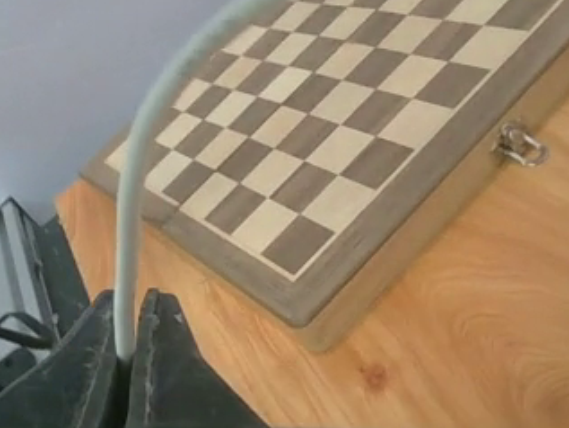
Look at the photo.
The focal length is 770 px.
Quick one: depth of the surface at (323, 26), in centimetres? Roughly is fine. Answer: 54 cm
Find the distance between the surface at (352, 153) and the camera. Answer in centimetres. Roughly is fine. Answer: 44 cm
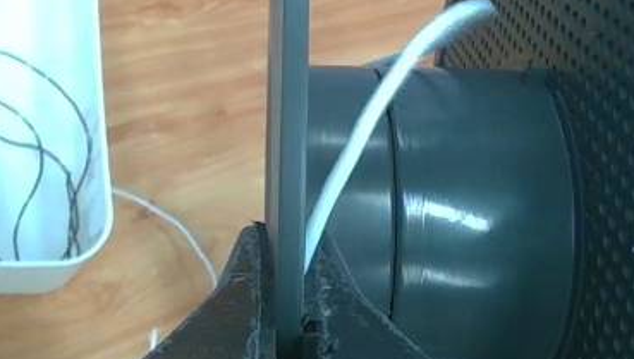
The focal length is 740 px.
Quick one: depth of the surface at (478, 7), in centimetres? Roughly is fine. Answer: 21 cm
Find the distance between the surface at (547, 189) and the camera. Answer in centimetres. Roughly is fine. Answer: 16 cm
